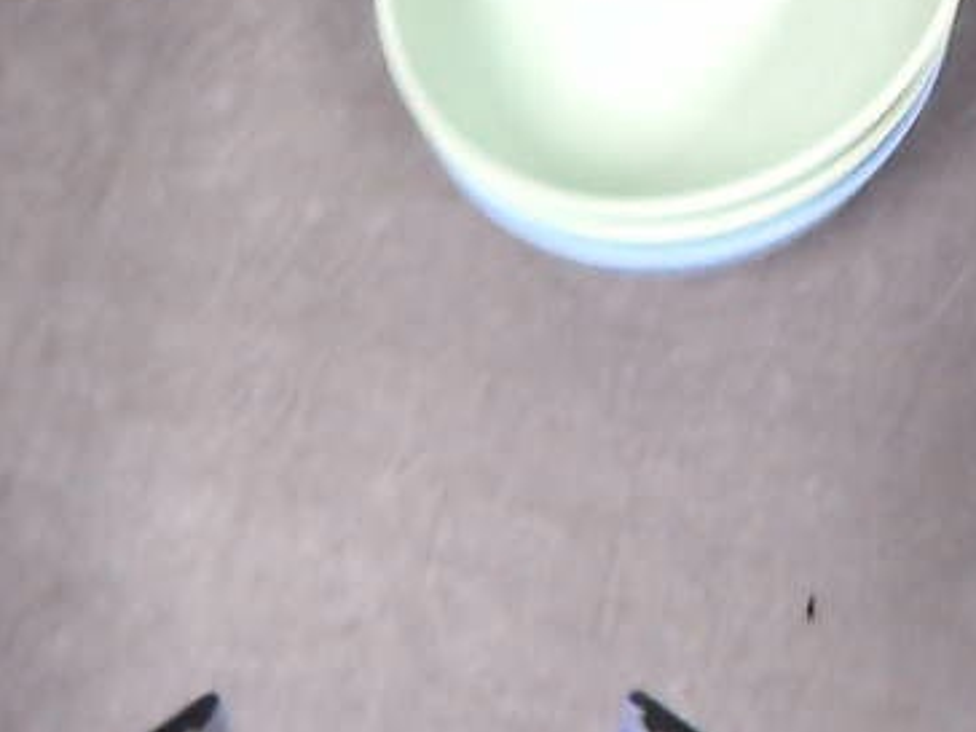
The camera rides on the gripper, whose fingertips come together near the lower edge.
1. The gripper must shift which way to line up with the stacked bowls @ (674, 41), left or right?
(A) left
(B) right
(B) right
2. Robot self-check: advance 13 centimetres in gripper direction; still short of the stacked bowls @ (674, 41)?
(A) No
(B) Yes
(B) Yes
